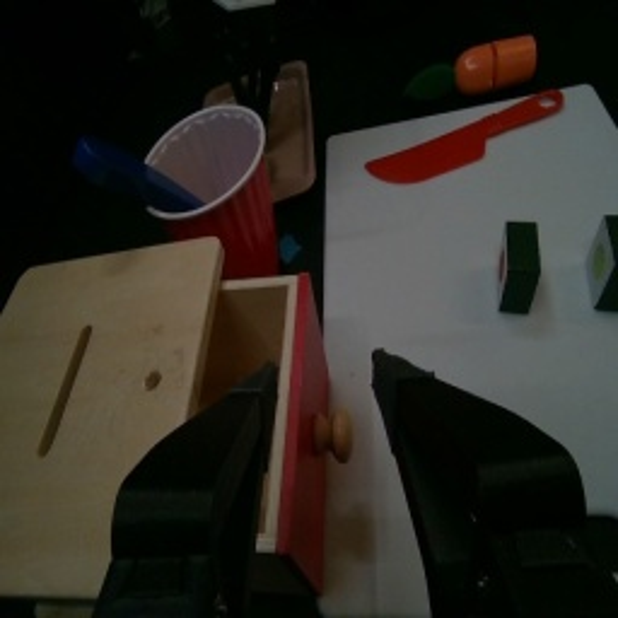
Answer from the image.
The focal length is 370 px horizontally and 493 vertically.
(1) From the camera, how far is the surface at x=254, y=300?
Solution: approximately 0.212 m
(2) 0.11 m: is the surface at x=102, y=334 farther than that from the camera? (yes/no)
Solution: yes
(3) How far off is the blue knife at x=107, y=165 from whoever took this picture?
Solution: approximately 0.205 m
